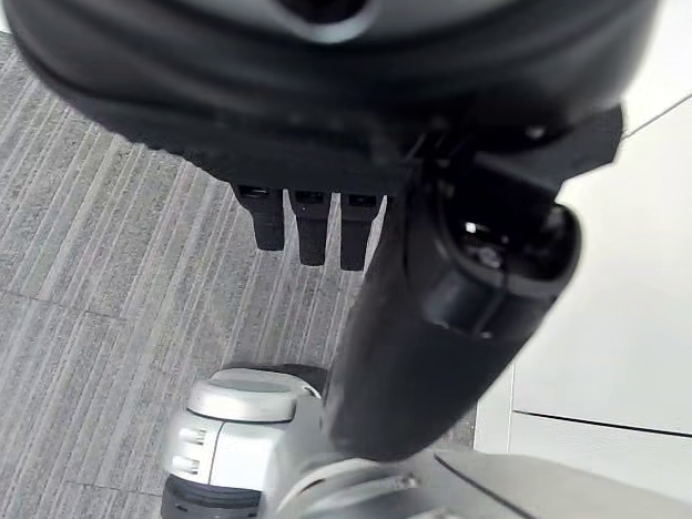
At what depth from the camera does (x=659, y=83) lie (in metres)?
0.42

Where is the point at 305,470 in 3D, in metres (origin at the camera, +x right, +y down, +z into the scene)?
(-0.020, 0.102, 0.161)

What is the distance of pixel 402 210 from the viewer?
0.06 meters

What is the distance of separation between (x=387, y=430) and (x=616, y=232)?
557mm

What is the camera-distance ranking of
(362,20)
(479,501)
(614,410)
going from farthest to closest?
(614,410), (479,501), (362,20)

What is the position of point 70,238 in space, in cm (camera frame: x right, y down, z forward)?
(-44.4, -3.2, 56.4)

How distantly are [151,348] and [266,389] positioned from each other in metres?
0.37

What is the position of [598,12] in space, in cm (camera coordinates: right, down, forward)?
(2.9, -2.8, 3.8)

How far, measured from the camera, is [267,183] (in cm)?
9.0

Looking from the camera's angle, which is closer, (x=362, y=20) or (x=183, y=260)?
(x=362, y=20)

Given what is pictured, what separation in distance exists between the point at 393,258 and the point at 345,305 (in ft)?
1.94

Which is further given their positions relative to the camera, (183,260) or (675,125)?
(183,260)

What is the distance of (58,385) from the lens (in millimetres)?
508

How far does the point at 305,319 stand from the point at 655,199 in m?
0.55

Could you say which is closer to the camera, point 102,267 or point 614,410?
point 614,410

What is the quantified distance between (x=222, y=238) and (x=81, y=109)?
1.964 ft

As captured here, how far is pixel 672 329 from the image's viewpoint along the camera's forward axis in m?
0.36

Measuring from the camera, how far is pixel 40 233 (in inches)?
21.88

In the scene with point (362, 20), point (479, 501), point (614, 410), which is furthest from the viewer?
point (614, 410)

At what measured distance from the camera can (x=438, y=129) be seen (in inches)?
2.12

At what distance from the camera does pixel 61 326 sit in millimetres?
529

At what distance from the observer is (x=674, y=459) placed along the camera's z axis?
0.32 meters

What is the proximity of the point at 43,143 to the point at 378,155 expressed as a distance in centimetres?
75.8
